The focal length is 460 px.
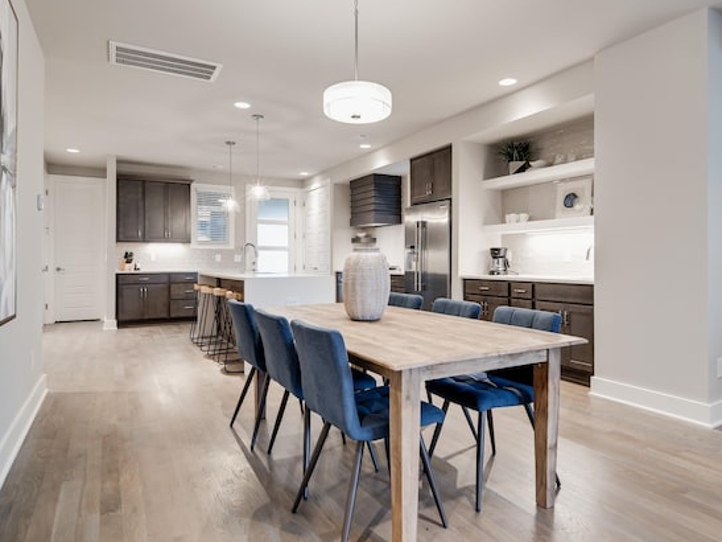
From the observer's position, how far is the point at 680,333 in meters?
3.10

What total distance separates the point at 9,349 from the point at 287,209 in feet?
22.2

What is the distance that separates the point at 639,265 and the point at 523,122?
1.85 metres

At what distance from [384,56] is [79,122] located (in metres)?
3.95

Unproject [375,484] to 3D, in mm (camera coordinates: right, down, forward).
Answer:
(71, 1023, 2221)

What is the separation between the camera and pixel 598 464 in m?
2.41

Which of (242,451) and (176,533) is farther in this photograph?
(242,451)

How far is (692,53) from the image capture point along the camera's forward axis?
119 inches

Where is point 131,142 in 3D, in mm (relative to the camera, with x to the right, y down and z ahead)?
(-3157, -1774, 6393)

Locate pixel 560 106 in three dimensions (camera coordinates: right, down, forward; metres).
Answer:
(1.75, -1.44, 3.99)

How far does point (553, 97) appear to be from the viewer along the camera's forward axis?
13.1 feet

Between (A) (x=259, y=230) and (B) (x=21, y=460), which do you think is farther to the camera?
(A) (x=259, y=230)

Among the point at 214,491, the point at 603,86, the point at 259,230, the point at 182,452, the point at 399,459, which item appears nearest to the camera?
the point at 399,459

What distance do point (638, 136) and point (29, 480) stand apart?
428 cm

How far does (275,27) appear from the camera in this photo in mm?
3204

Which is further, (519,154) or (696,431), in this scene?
(519,154)

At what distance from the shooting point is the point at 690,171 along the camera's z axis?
302cm

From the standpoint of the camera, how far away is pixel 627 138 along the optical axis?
3386mm

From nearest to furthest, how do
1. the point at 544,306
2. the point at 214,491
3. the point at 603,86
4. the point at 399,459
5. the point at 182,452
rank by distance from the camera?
the point at 399,459 < the point at 214,491 < the point at 182,452 < the point at 603,86 < the point at 544,306

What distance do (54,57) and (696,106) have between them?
478 centimetres

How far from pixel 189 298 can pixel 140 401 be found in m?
4.34

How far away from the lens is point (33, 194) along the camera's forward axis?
3.31 meters

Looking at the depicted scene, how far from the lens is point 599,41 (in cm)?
338
